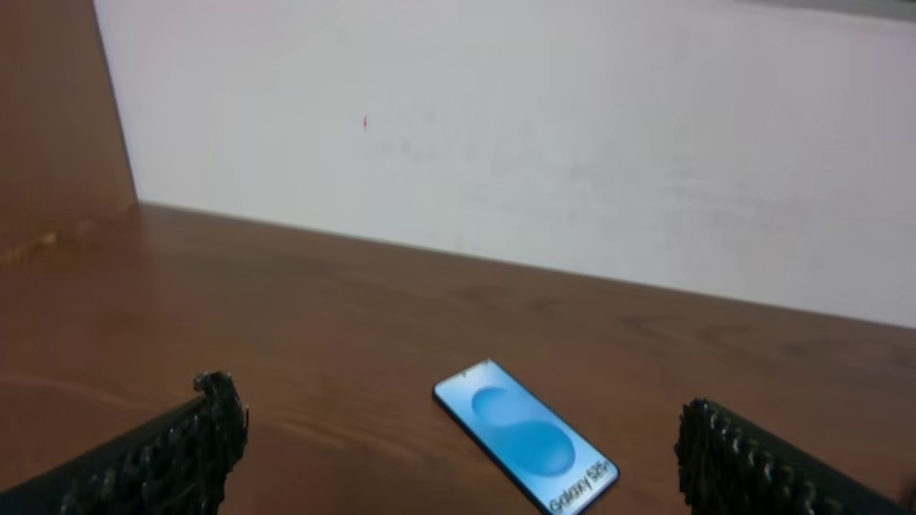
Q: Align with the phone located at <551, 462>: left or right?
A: right
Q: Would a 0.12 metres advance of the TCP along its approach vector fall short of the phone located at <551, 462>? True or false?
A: true
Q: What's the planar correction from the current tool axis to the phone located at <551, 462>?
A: right by 0.070 metres, down by 0.231 metres
